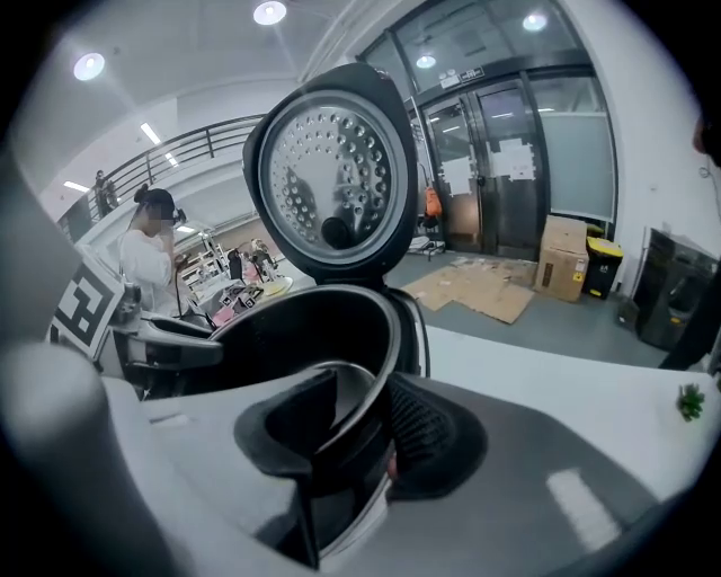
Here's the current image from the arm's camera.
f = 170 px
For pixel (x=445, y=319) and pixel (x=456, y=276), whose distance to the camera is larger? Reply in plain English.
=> Pixel (x=456, y=276) lies farther out.
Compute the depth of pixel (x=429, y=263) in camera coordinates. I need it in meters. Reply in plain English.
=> The camera is 2.56 m from pixel (x=429, y=263).
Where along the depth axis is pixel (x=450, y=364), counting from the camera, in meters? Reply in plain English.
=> About 0.30 m from the camera.
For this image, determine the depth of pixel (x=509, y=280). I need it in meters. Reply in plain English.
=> About 1.60 m.
